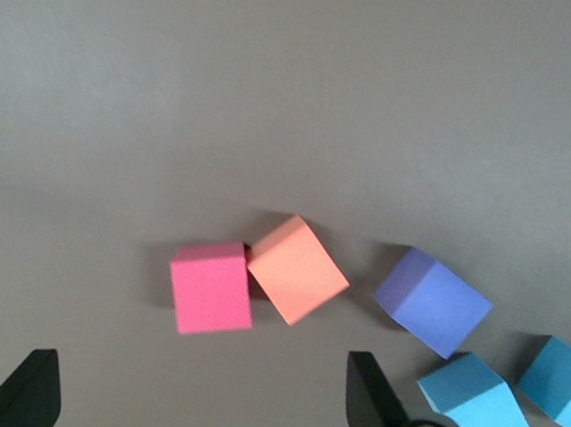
The real width of the red cube is roughly 6 centimeters.
